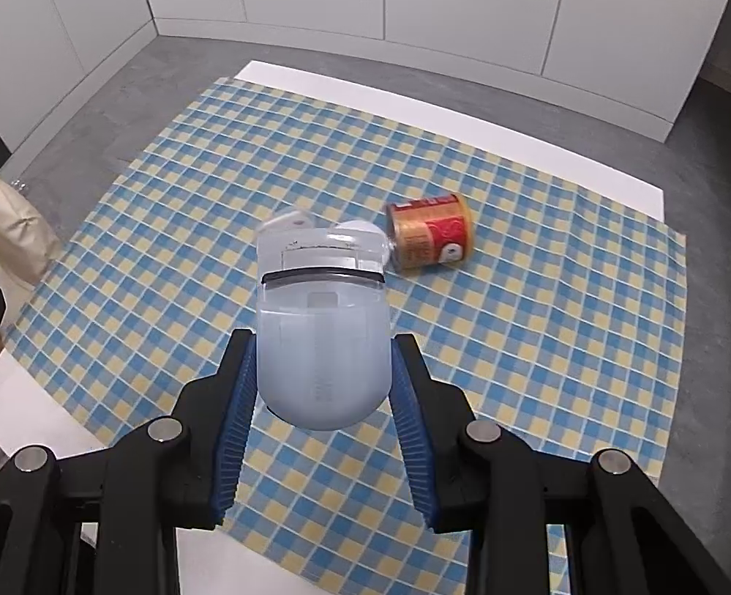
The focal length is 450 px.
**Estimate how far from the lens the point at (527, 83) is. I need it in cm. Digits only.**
110.5

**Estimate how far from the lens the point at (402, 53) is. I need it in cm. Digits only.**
115.7

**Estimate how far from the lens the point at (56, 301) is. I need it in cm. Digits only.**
34.9

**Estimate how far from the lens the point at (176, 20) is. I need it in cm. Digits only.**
126.0

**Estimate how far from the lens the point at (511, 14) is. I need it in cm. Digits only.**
93.6

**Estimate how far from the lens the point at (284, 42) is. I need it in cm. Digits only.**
124.5

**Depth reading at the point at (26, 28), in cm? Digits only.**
81.2

